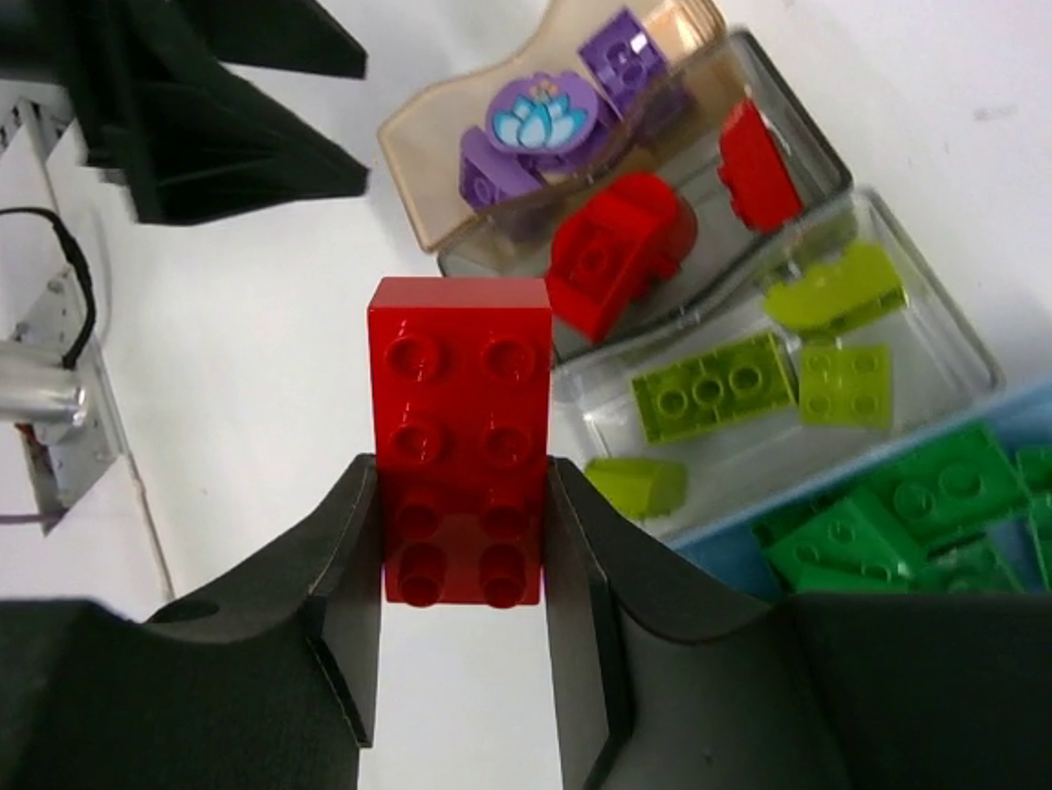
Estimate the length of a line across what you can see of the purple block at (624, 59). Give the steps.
Actual size ≈ 3.1 cm
Opposite edges: (598, 83), (649, 39)
Size in the image = √((649 - 598)² + (83 - 39)²) = 67 px
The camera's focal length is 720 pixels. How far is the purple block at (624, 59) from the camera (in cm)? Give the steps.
Distance = focal length · actual size / size in the image = 720 · 3.1 / 67 = 33.3 cm
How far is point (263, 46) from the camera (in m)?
0.299
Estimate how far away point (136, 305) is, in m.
0.586
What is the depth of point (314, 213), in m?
0.483
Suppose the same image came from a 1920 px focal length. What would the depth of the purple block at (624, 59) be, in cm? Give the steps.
Distance = focal length · actual size / size in the image = 1920 · 3.1 / 67 = 88.8 cm
